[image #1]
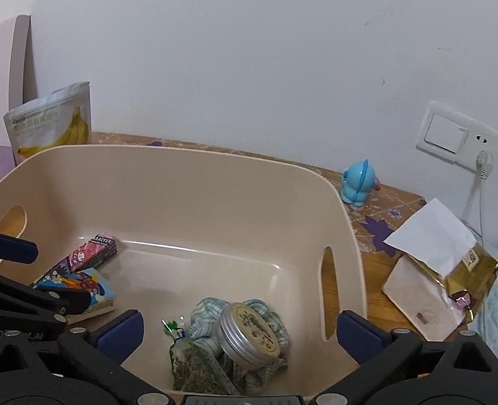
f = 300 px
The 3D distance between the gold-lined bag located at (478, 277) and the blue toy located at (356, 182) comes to 21.7 cm.
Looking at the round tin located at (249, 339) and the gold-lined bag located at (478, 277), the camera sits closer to the round tin.
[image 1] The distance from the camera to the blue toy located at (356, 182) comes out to 41.9 cm.
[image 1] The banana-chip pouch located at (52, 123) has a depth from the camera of 33.1 cm.
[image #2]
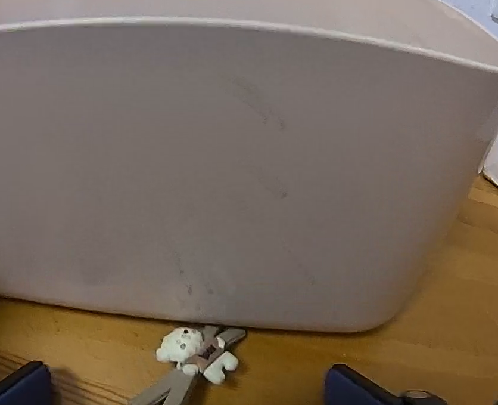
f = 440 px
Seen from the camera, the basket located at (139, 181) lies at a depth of 11.3 cm.
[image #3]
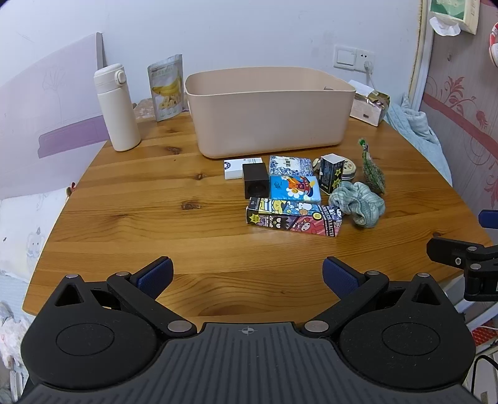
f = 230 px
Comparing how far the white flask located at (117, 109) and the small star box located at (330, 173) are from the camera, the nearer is the small star box.
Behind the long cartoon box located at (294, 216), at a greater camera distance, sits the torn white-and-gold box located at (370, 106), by 22.5 cm.
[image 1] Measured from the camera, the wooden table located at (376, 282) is 32.1 cm away.
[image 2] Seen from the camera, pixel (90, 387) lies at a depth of 14.1 cm.
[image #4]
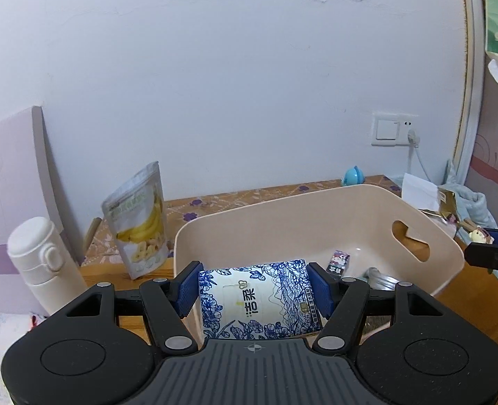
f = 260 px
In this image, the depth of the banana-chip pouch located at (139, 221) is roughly 35.2 cm.
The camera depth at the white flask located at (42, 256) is 17.9 cm.
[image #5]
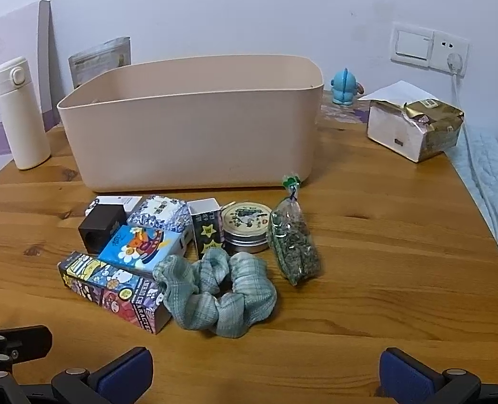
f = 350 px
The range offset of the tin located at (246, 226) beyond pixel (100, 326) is 6.1 cm.
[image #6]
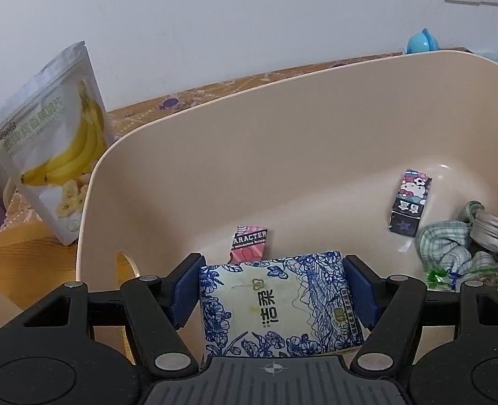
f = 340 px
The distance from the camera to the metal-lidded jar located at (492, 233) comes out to 18.3 cm.
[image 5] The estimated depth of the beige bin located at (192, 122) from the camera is 34.0 cm.
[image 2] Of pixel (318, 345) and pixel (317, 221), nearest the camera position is pixel (317, 221).
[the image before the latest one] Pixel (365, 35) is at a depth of 66.2 cm.
